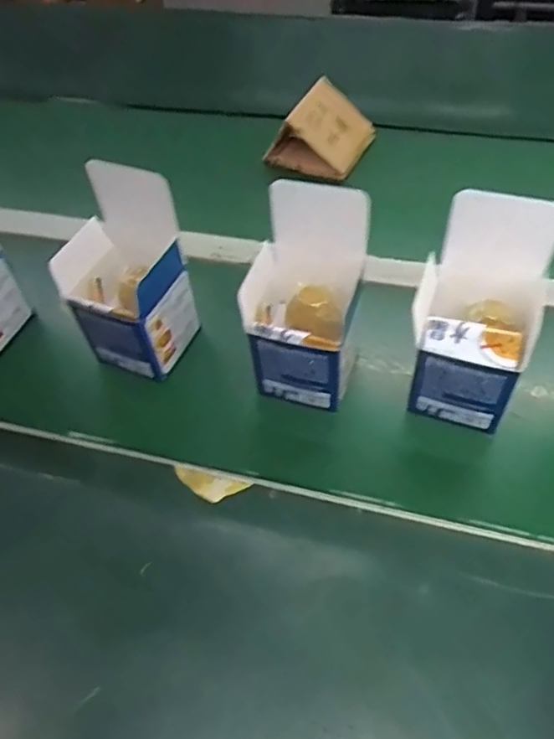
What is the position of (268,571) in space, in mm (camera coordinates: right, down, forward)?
(-7, 157, 458)

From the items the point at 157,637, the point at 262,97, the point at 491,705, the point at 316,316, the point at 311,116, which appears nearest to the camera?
the point at 491,705

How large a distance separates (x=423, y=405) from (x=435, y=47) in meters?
0.68

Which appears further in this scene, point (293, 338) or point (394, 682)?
point (293, 338)

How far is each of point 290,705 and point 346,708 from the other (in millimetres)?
38

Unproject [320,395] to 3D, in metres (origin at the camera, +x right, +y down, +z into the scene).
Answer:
(0.039, 0.023, 0.528)

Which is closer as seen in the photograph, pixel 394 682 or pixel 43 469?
pixel 394 682

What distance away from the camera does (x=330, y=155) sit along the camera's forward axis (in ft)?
2.44

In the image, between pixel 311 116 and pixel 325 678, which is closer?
pixel 325 678

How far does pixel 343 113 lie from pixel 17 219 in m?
0.43

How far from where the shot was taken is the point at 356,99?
40.55 inches

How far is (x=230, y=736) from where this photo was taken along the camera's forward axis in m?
0.40

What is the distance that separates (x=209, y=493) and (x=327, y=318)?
0.589 feet

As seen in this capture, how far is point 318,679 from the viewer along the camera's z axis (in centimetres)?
41.6

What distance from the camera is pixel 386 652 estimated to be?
0.42 metres

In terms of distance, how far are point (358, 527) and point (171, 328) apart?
251 mm

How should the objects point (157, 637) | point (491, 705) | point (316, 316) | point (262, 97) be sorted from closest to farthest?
1. point (491, 705)
2. point (157, 637)
3. point (316, 316)
4. point (262, 97)

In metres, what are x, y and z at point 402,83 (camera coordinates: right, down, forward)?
(0.207, -0.469, 0.968)

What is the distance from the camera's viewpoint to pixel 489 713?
0.39 metres

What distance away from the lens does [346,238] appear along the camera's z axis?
0.48 m

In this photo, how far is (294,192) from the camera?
0.46 meters

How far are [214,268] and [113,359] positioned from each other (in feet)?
0.56

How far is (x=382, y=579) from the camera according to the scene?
17.55 inches
